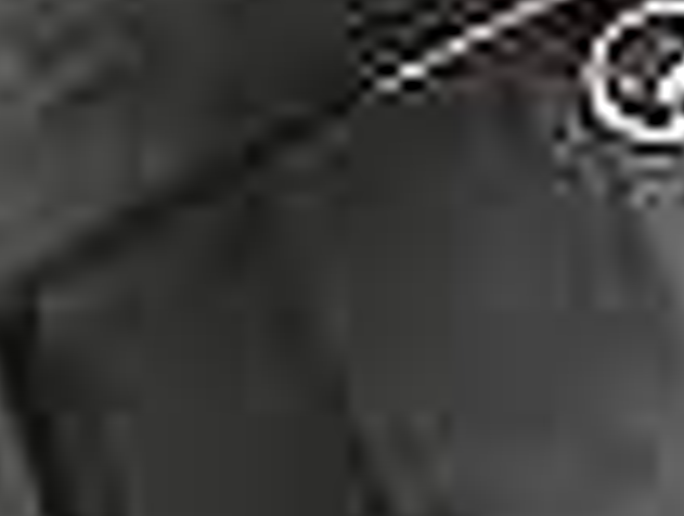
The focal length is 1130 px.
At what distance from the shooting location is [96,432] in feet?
2.043

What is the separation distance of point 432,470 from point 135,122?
44.6 cm

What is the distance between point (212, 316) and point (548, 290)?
18.3 centimetres

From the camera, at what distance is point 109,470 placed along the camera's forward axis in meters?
0.615

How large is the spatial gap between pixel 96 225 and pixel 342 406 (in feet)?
1.249

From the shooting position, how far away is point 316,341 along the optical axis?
570 mm

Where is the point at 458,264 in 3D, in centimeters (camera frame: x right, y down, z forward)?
(4.7, 0.3, 50.9)

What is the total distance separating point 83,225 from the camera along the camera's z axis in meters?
0.879

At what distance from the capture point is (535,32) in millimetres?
498

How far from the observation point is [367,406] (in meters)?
0.523

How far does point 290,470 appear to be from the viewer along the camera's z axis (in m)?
0.570

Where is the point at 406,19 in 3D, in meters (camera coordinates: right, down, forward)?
(0.039, -0.158, 0.787)

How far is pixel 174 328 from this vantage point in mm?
610

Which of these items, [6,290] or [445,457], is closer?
[445,457]

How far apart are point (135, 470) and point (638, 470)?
0.852 ft

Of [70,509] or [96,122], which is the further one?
[96,122]

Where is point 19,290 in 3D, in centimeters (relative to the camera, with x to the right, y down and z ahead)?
(-26.3, 2.6, 90.2)

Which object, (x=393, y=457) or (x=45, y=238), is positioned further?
(x=45, y=238)

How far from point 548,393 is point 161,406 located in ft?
0.697

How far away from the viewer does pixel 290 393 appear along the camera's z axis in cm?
57.5

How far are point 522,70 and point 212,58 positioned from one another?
0.382 metres
